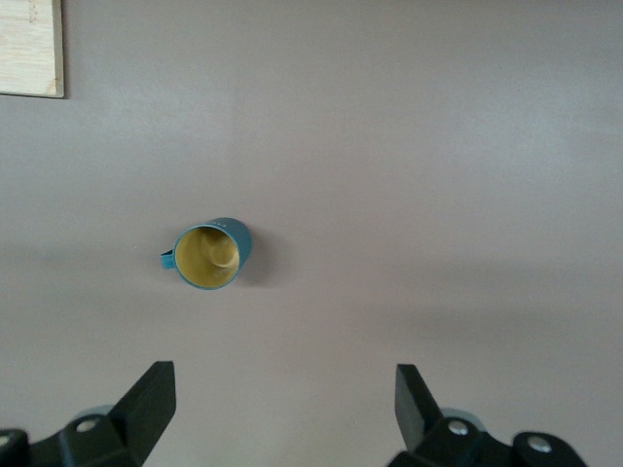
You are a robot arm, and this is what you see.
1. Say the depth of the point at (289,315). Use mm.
I'd say 565 mm.
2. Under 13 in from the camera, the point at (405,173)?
No.
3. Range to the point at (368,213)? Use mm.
About 535 mm.
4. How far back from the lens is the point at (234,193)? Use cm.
The depth is 53.4 cm.
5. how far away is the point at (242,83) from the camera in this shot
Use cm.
It's about 50.8 cm away.
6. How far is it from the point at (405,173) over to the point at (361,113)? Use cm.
Just about 10.2 cm.
